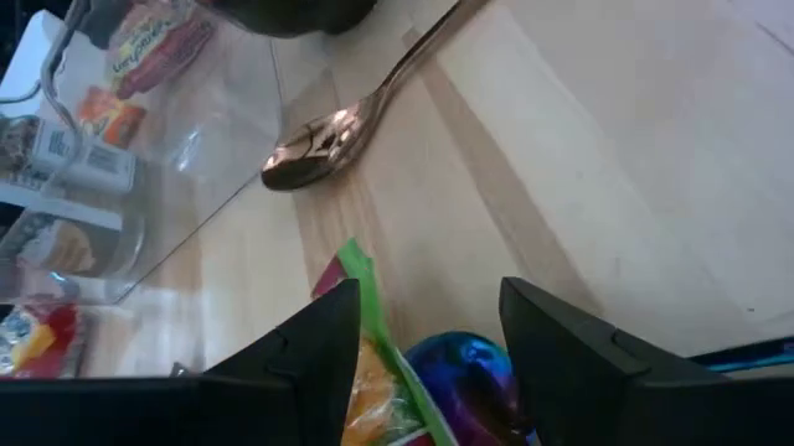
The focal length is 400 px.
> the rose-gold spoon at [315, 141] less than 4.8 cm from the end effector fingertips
no
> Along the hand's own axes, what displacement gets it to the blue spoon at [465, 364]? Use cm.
It needs 0.9 cm right, 2.0 cm down and 0.3 cm back.
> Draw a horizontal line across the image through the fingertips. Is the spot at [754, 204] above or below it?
In the image, the spot at [754, 204] is above the fingertips.
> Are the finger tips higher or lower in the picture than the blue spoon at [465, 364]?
In the picture, the finger tips appear higher than the blue spoon at [465, 364].
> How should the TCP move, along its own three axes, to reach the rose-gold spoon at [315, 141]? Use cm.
In the end effector's own frame, reaching the rose-gold spoon at [315, 141] takes a move of 5.0 cm left, 2.9 cm up and 9.4 cm forward.
